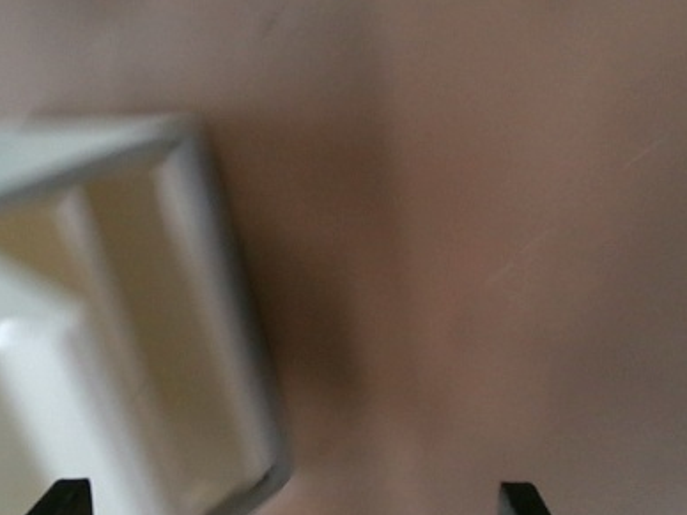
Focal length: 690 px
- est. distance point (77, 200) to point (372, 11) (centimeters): 19.5
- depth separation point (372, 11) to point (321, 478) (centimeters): 20.2
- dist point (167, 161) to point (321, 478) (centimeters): 24.8
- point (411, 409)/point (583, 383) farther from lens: point (411, 409)
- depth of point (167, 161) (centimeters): 41.8
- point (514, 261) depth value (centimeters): 28.6
